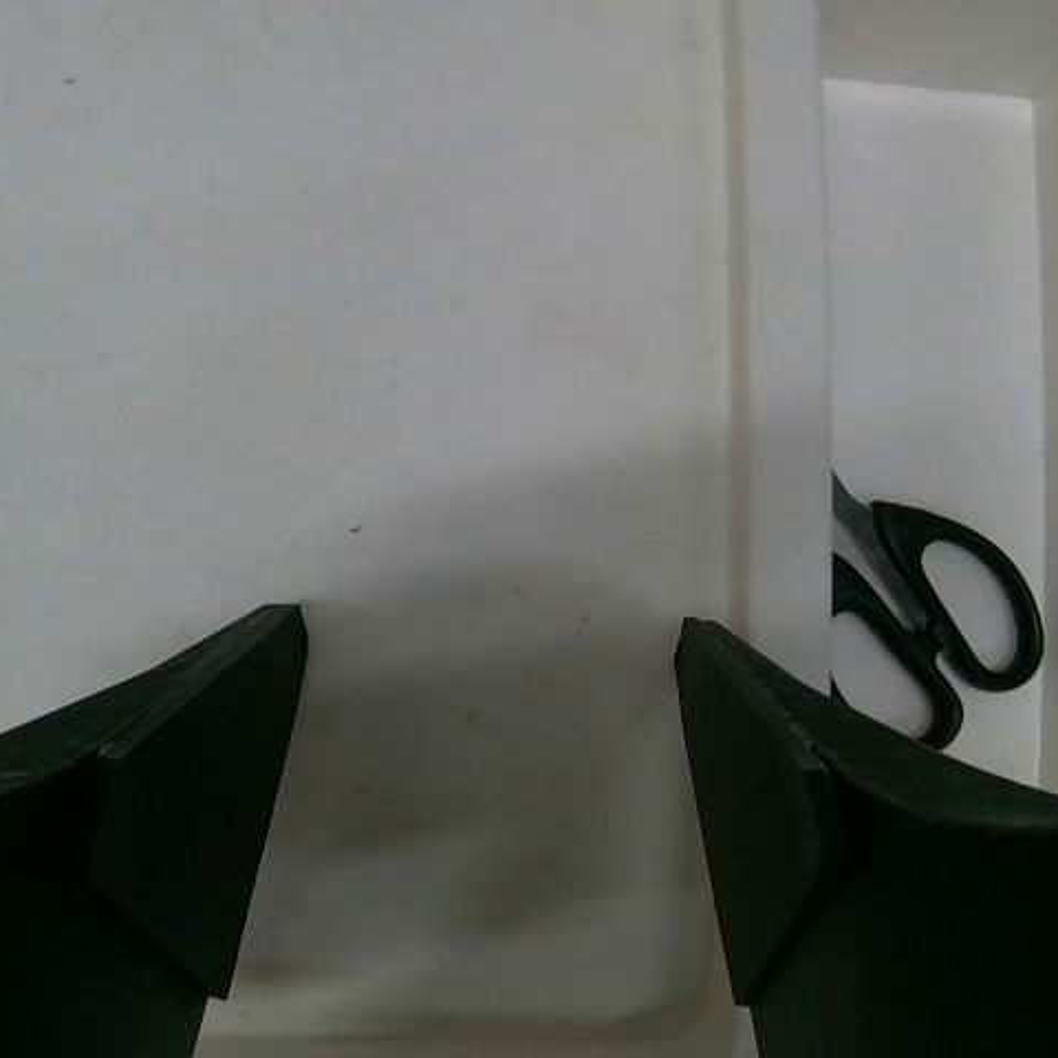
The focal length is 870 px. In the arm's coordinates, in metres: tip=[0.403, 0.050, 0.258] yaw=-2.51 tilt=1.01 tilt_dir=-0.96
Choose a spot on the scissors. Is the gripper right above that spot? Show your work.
Scissors: pixel (895, 534)
Going straight down, the gripper lands at: (485, 633)
Gap right in the image ≈ 0.109 m
Gap up in the image ≈ 0.028 m
Image right, in the arm's axes = (cos(yaw), sin(yaw)) = (cos(-2.51), sin(-2.51)) = (-0.807, -0.590)
Image up, in the arm's axes = (-sin(yaw), cos(yaw)) = (0.590, -0.807)
Move = gap right · image right + gap up · image up = 0.109 · (-0.807, -0.590) + 0.028 · (0.590, -0.807) = (-0.071, -0.087) m
Goal = tip + move = (0.403, 0.050) + (-0.071, -0.087) = (0.332, -0.037) m
Length of the move = √((-0.071)² + (-0.087)²) = 0.112 m
Lined up (within 0.02 m)? 0.112 ≥ 0.02, so no
